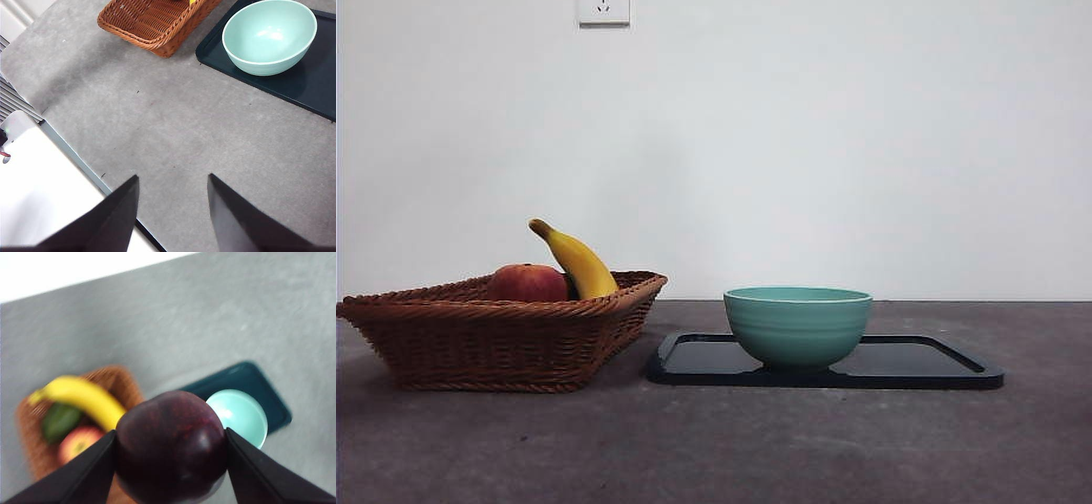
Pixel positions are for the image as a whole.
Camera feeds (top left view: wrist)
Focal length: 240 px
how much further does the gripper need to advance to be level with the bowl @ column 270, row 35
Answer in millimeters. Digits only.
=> 297
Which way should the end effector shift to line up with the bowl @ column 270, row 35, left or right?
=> right
